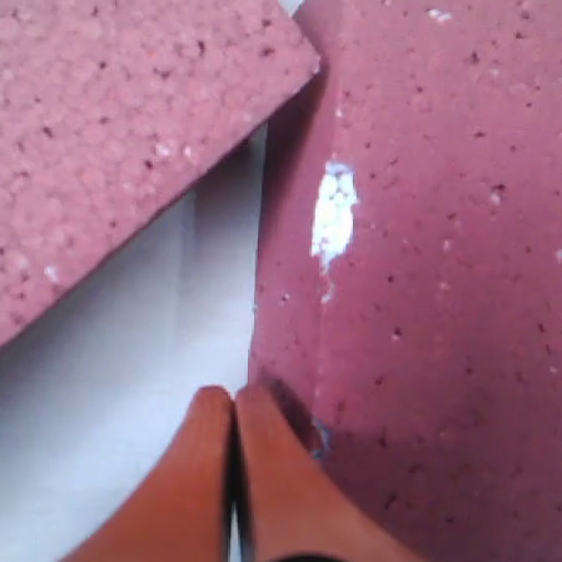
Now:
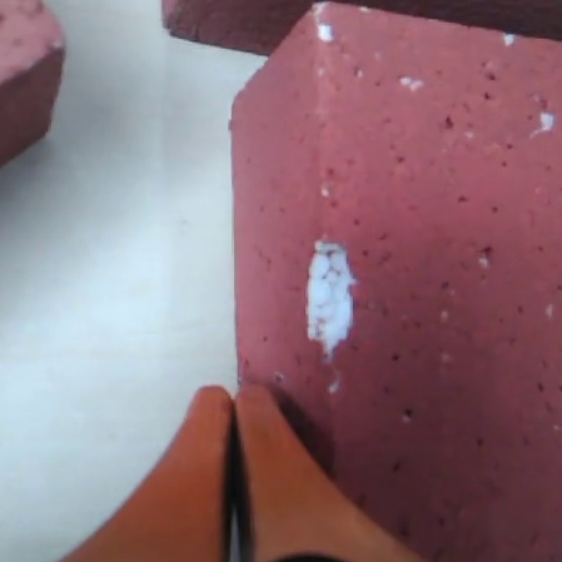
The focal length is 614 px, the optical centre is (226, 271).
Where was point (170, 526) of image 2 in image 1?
on the gripper
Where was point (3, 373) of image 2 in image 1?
[223, 347]
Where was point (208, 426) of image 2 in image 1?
on the gripper
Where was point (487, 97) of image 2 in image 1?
moved
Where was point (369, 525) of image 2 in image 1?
on the gripper
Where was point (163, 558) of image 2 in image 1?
on the gripper
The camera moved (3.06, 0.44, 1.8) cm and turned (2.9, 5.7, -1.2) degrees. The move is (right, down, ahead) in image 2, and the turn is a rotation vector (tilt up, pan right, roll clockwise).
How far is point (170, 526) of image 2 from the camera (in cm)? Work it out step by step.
Match in image 1: it moves with the camera, so can't triangulate
Estimated depth ≈ 7.2 cm
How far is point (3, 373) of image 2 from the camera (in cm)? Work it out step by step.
Match in image 1: (223, 347)
Lens distortion: small
With the camera's turn undone = (223, 347) rotated by (-2.9, -5.7, 1.2) degrees = (159, 379)
Parallax in x = 159 − 3 = 156 px
Pixels from centre = 159 − 226 = -67 px
Depth = (focal length × move right − pixels from centre × move ahead) / parallax = (614 × 3.06 − (-67) × 1.8) / 156 = (1878.84 − (-120.6)) / 156 = 1999.44 / 156 = 12.8 cm
